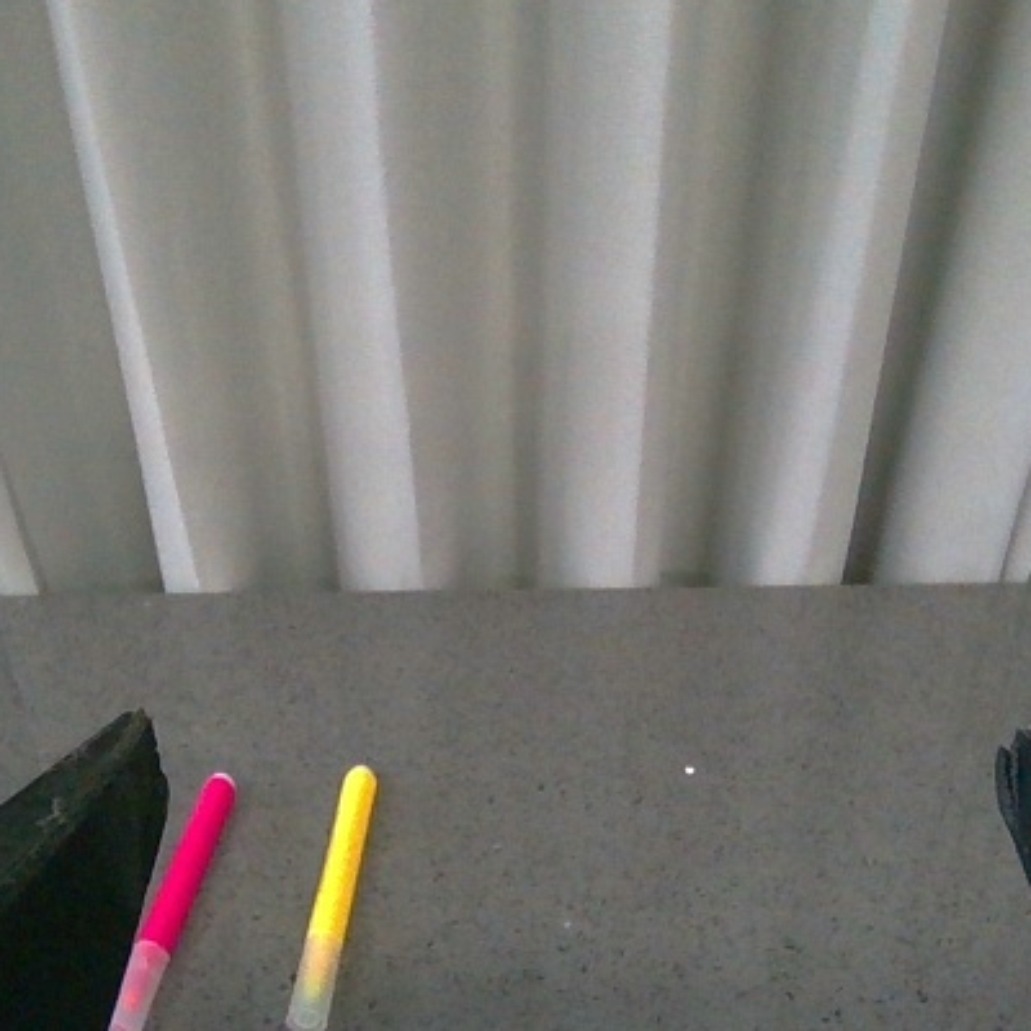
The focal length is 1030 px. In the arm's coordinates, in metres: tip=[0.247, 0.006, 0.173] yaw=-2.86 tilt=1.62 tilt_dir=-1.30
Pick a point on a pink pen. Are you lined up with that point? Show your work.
Pink pen: at (158, 936)
Spot straight below the gripper: below the picture
Offset right in the picture ≈ -0.148 m
Offset up in the picture ≈ 0.212 m
Picture right, in the arm's axes = (cos(yaw), sin(yaw)) = (cos(-2.86), sin(-2.86)) = (-0.961, -0.278)
Picture up, in the arm's axes = (-sin(yaw), cos(yaw)) = (0.278, -0.961)
Move = offset right * picture right + offset up * picture up = -0.148 * (-0.961, -0.278) + 0.212 * (0.278, -0.961) = (0.201, -0.163) m
Goal = tip + move = (0.247, 0.006) + (0.201, -0.163) = (0.448, -0.157) m
Length of the move = sqrt(0.201^2 + (-0.163)^2) = 0.259 m
Lined up (within 0.02 m)? 0.259 >= 0.02, so no
